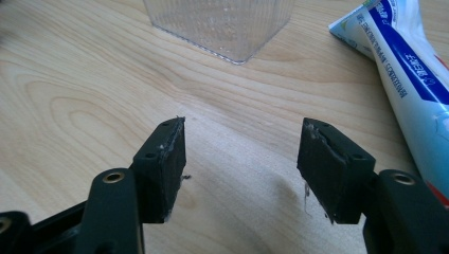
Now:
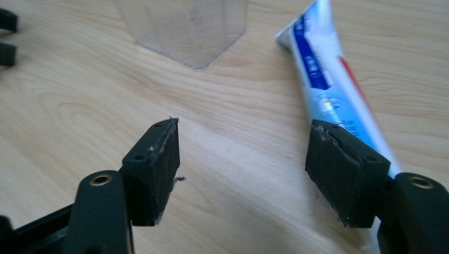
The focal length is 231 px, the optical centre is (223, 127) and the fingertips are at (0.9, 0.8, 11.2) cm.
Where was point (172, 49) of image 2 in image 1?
[200, 34]
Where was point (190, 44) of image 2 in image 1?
[224, 31]
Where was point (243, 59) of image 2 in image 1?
[291, 53]
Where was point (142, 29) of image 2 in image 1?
[160, 7]
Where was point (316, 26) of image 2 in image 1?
[402, 16]
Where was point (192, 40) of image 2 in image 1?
[226, 26]
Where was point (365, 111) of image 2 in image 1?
out of view
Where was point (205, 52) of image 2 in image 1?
[246, 41]
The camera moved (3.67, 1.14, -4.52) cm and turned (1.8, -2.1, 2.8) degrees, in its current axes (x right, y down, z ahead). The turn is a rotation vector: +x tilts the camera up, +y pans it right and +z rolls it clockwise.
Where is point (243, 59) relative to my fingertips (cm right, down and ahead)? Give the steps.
Match in image 1: (291, 53)
Lens distortion: small
With the camera's turn undone = (291, 53) rotated by (-1.8, 2.1, -2.8) degrees = (296, 57)
Shift in x = 296 - 243 = 53 px
Pixels from centre = 296 - 223 = 73 px
Depth = (focal length * move right - pixels from centre * move ahead) / shift = (231 * 3.67 - 73 * (-4.52)) / 53 = (847.77 - (-329.96)) / 53 = 1177.73 / 53 = 22.2 cm
Right of the camera = (x - centre x) * depth / focal length = (243 - 223) * 22.2 / 231 = 1.9 cm
Down from the camera = (y - centre y) * depth / focal length = (59 - 127) * 22.2 / 231 = -6.5 cm
From the fingertips = (right, down, depth) - fingertips = (1.9, -6.5, 22.2) - (0.9, 0.8, 11.2) = (1.0, -7.3, 11.0) cm
Would the fingertips close on that exact spot? no
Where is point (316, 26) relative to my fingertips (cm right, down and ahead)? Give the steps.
Match in image 1: (402, 16)
Lens distortion: small
With the camera's turn undone = (402, 16) rotated by (-1.8, 2.1, -2.8) degrees = (407, 13)
Shift in x = 407 - 316 = 91 px
Pixels from centre = 407 - 223 = 184 px
Depth = (focal length * move right - pixels from centre * move ahead) / shift = (231 * 3.67 - 184 * (-4.52)) / 91 = (847.77 - (-831.68)) / 91 = 1679.45 / 91 = 18.5 cm
Right of the camera = (x - centre x) * depth / focal length = (316 - 223) * 18.5 / 231 = 7.4 cm
Down from the camera = (y - centre y) * depth / focal length = (26 - 127) * 18.5 / 231 = -8.1 cm
From the fingertips = (right, down, depth) - fingertips = (7.4, -8.1, 18.5) - (0.9, 0.8, 11.2) = (6.5, -8.9, 7.3) cm
Would the fingertips close on that exact spot? no
